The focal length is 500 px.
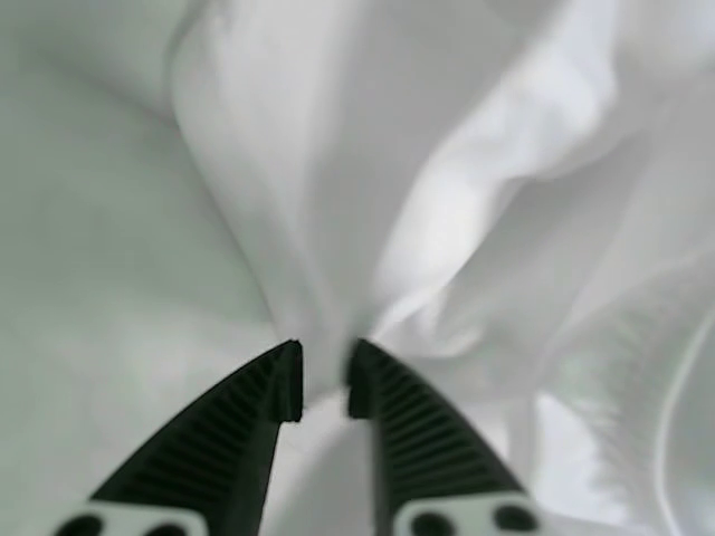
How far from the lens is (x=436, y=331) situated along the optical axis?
145 millimetres

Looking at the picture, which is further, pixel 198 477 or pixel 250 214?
pixel 250 214

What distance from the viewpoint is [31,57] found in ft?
0.428

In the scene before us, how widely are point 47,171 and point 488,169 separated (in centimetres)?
11.9

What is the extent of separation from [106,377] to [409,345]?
0.088m

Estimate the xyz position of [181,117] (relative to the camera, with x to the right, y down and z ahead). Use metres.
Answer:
(-0.048, -0.039, 0.132)

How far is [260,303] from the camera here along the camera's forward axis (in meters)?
0.141

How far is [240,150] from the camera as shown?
5.26 inches

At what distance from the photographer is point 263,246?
0.139 meters

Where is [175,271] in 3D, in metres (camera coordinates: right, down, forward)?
(-0.052, 0.001, 0.140)

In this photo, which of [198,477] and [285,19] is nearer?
[198,477]

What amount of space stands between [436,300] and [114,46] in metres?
0.108

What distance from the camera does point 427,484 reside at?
8.4 centimetres

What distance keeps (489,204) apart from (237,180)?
0.225ft

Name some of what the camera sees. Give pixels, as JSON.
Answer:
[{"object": "thin white fabric shirt", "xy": [336, 168]}]

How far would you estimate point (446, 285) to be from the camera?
14.4 centimetres

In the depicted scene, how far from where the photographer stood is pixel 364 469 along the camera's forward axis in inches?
5.84
